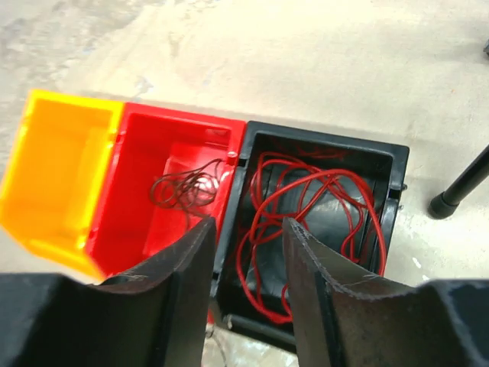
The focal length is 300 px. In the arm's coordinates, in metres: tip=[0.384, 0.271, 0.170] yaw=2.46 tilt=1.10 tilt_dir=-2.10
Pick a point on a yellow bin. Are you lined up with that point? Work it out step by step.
Yellow bin: pixel (53, 179)
Going straight down, the gripper lands at: (293, 236)
Gap right in the image ≈ -0.268 m
Gap up in the image ≈ 0.066 m
Image right, in the arm's axes = (cos(yaw), sin(yaw)) = (cos(2.46), sin(2.46)) = (-0.777, 0.630)
Image up, in the arm's axes = (-sin(yaw), cos(yaw)) = (-0.630, -0.777)
Move = gap right × image right + gap up × image up = -0.268 × (-0.777, 0.630) + 0.066 × (-0.630, -0.777) = (0.167, -0.220) m
Goal = tip + move = (0.384, 0.271) + (0.167, -0.220) = (0.551, 0.051) m
Distance to move = √(0.167² + (-0.220)²) = 0.276 m
Lined up (within 0.02 m)? 0.276 ≥ 0.02, so no
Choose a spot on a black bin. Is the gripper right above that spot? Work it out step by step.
Black bin: pixel (380, 162)
Going straight down, the gripper lands at: (293, 236)
Gap right in the image ≈ 0.076 m
Gap up in the image ≈ 0.050 m
Image right, in the arm's axes = (cos(yaw), sin(yaw)) = (cos(2.46), sin(2.46)) = (-0.777, 0.630)
Image up, in the arm's axes = (-sin(yaw), cos(yaw)) = (-0.630, -0.777)
Move = gap right × image right + gap up × image up = 0.076 × (-0.777, 0.630) + 0.050 × (-0.630, -0.777) = (-0.091, 0.009) m
Goal = tip + move = (0.384, 0.271) + (-0.091, 0.009) = (0.293, 0.280) m
Distance to move = √((-0.091)² + 0.009²) = 0.091 m
Lined up (within 0.02 m)? 0.091 ≥ 0.02, so no
